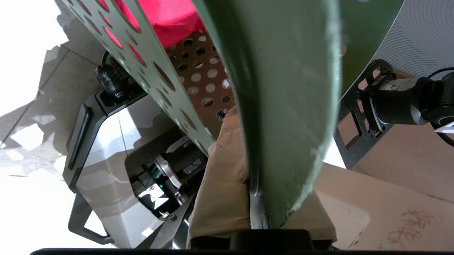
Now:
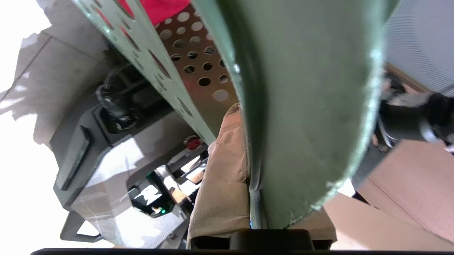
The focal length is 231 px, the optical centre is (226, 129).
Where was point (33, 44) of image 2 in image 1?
[56, 57]
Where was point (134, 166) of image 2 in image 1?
[131, 146]
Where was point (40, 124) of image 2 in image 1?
[60, 130]
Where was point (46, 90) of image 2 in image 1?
[65, 97]
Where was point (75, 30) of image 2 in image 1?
[88, 45]
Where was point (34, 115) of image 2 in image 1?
[55, 120]
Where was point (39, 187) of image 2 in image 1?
[58, 195]
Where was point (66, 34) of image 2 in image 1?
[81, 48]
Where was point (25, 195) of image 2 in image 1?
[46, 202]
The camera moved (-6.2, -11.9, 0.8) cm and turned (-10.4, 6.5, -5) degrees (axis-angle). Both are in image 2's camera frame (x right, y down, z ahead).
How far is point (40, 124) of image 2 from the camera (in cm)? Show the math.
Match in image 1: (60, 130)
Lens distortion: small
Corrected for the turn = (60, 130) rotated by (10.4, -6.5, 5) degrees = (14, 68)
Parallax in y = 68 - 124 = -56 px
Pixels from centre = 68 - 129 = -61 px
Depth = (focal length * move down - pixels from centre * move ahead) / parallax = (231 * (-11.9) - (-61) * 0.8) / (-56) = (-2748.9 - (-48.8)) / (-56) = -2700.1 / (-56) = 48.2 cm
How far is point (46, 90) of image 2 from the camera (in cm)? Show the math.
Match in image 1: (65, 97)
Lens distortion: small
Corrected for the turn = (65, 97) rotated by (10.4, -6.5, 5) degrees = (18, 30)
Parallax in y = 30 - 90 = -60 px
Pixels from centre = 30 - 129 = -99 px
Depth = (focal length * move down - pixels from centre * move ahead) / parallax = (231 * (-11.9) - (-99) * 0.8) / (-60) = (-2748.9 - (-79.2)) / (-60) = -2669.7 / (-60) = 44.5 cm
